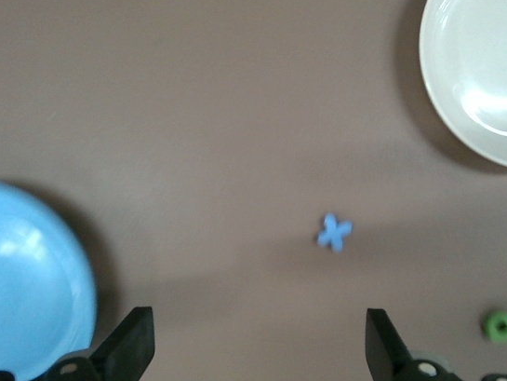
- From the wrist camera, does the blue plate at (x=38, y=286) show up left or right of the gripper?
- Going by the photo, left.
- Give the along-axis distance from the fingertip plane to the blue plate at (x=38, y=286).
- About 13.0 centimeters along the axis.
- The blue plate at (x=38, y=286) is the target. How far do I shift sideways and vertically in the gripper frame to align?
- Move 19.2 centimeters left and 2.8 centimeters down.
